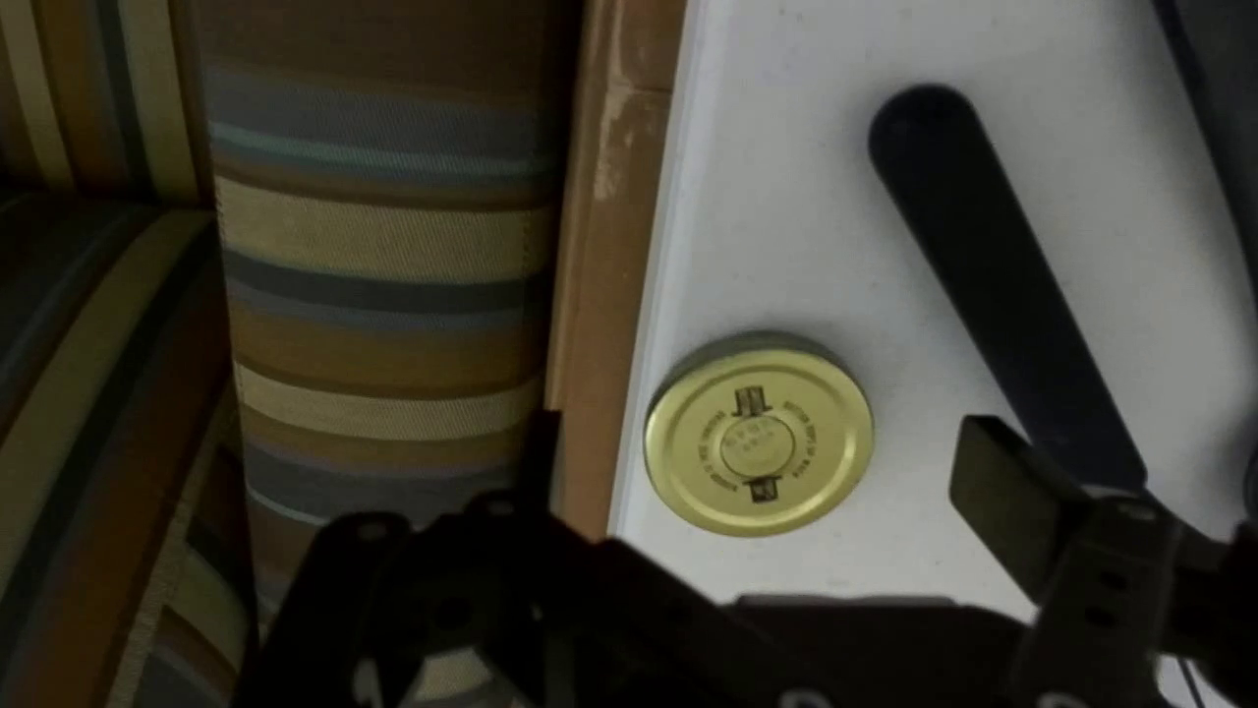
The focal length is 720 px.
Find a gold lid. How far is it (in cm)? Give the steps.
Location: (758, 441)
Edges: (645, 442), (872, 442)
Size in pixels = 872 - 645 = 227 px
Actual size ≈ 6.6 cm
Depth = focal length · actual size / size in pixels = 720 · 6.6 / 227 = 20.9 cm
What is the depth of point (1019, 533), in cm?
13.5
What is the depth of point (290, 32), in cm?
21.7
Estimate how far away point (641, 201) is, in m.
0.213
